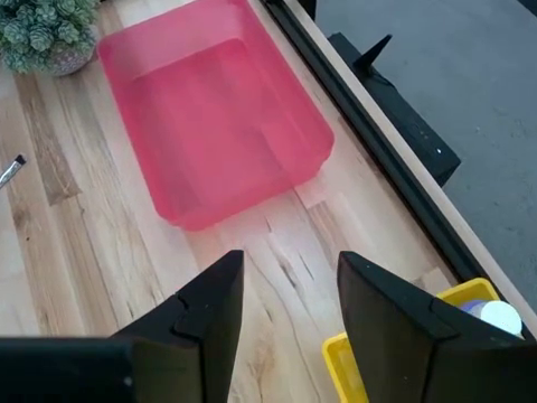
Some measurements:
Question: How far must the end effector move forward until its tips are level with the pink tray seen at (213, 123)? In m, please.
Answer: Approximately 0.362 m.

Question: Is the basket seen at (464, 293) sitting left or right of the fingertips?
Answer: From what I can see, right.

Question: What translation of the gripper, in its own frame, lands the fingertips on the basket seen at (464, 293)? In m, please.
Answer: Move 0.164 m to the right, 0.123 m down and 0.164 m forward.

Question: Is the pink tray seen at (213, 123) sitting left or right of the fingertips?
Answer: Left, as far as I can tell.

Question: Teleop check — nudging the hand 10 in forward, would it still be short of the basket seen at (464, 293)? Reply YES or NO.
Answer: NO

